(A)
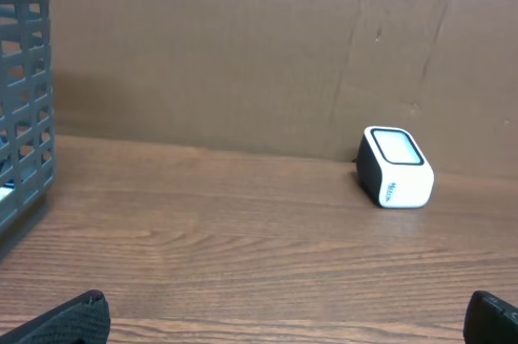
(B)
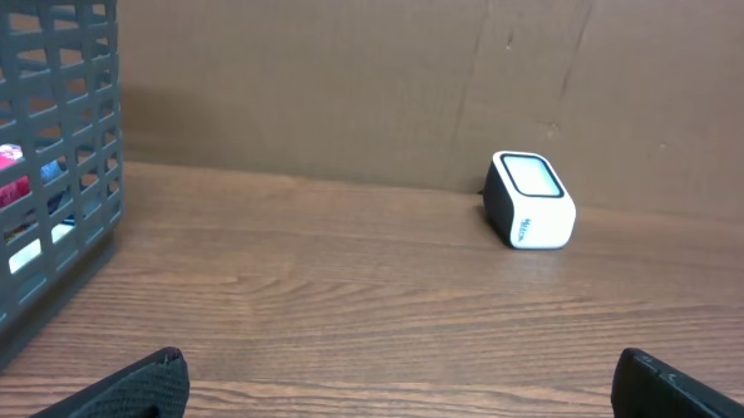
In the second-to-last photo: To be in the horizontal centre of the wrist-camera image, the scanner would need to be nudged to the left.
